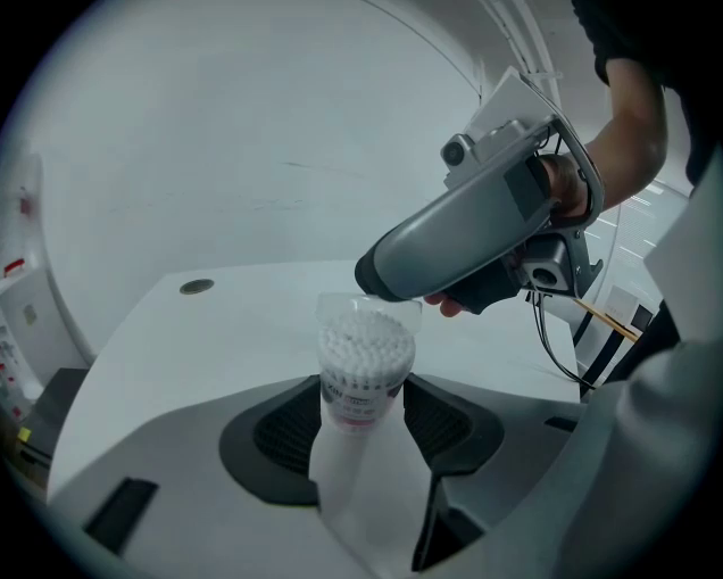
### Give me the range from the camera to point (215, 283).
Looks like 27 cm.

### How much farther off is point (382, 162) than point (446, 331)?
About 40 cm further away.

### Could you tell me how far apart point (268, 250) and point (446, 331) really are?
They're about 61 cm apart.

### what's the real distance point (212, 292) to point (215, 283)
My estimate is 4 cm.

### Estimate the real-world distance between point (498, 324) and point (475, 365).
Roughly 16 cm.

